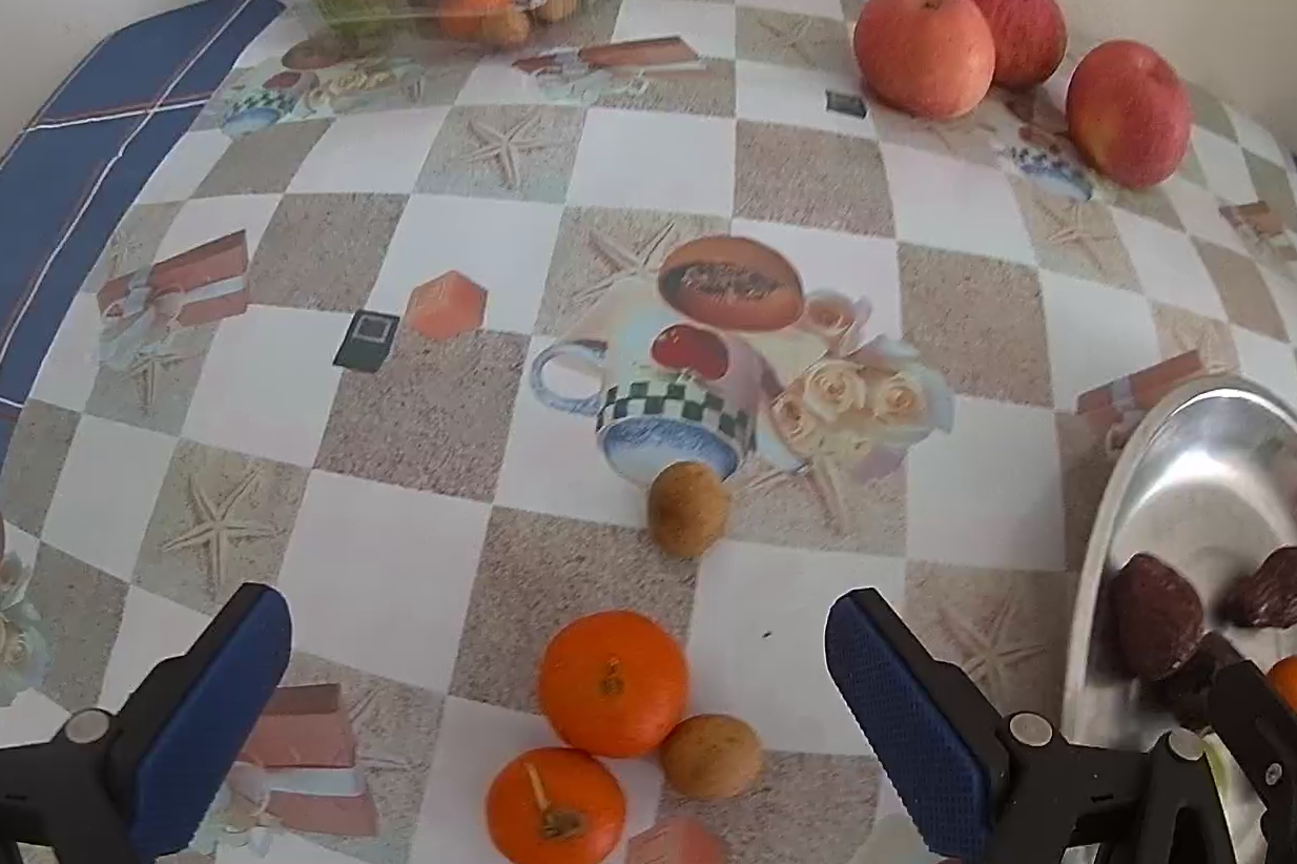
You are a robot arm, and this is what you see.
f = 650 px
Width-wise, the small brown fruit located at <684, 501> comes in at 1 in.
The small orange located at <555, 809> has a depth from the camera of 5 in.
